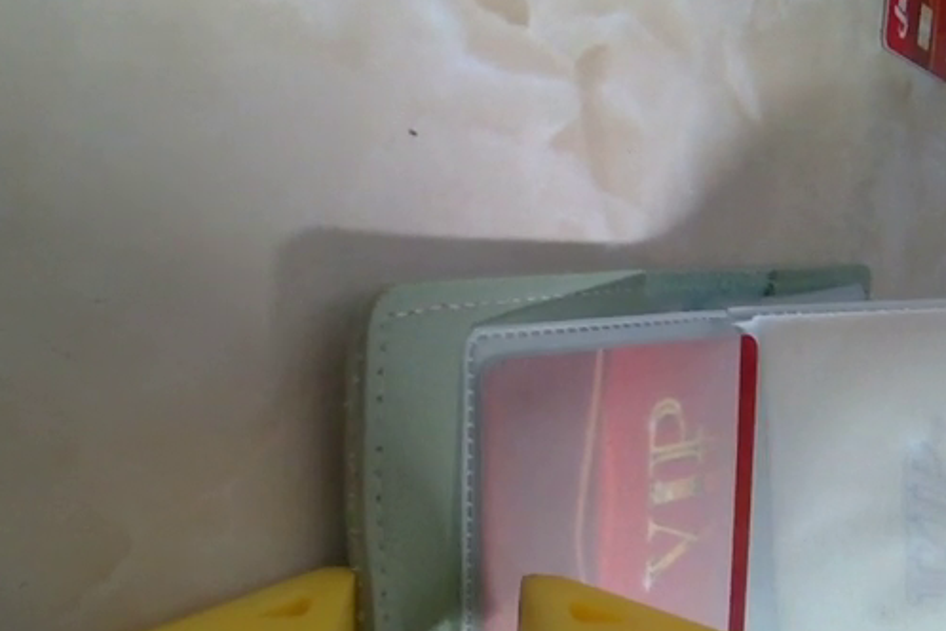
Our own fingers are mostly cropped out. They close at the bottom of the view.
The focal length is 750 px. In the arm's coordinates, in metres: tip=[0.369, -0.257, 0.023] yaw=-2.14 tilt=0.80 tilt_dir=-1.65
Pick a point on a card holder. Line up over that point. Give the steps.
Card holder: pixel (409, 443)
Going straight down, the gripper lands at: (434, 605)
Offset right in the image ≈ -0.003 m
Offset up in the image ≈ 0.021 m
Image right, in the arm's axes = (cos(yaw), sin(yaw)) = (cos(-2.14), sin(-2.14)) = (-0.539, -0.842)
Image up, in the arm's axes = (-sin(yaw), cos(yaw)) = (0.842, -0.539)
Move = offset right * image right + offset up * image up = -0.003 * (-0.539, -0.842) + 0.021 * (0.842, -0.539) = (0.019, -0.009) m
Target = tip + move = (0.369, -0.257) + (0.019, -0.009) = (0.388, -0.266) m
Length of the move = sqrt(0.019^2 + (-0.009)^2) = 0.021 m
Lined up before the move (within 0.02 m)? 0.021 >= 0.02, so no
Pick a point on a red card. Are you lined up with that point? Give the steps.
Red card: pixel (656, 481)
Going straight down, the gripper lands at: (434, 605)
Offset right in the image ≈ 0.042 m
Offset up in the image ≈ 0.008 m
Image right, in the arm's axes = (cos(yaw), sin(yaw)) = (cos(-2.14), sin(-2.14)) = (-0.539, -0.842)
Image up, in the arm's axes = (-sin(yaw), cos(yaw)) = (0.842, -0.539)
Move = offset right * image right + offset up * image up = 0.042 * (-0.539, -0.842) + 0.008 * (0.842, -0.539) = (-0.016, -0.040) m
Target = tip + move = (0.369, -0.257) + (-0.016, -0.040) = (0.353, -0.297) m
Length of the move = sqrt((-0.016)^2 + (-0.040)^2) = 0.043 m
Lined up (within 0.02 m)? 0.043 >= 0.02, so no
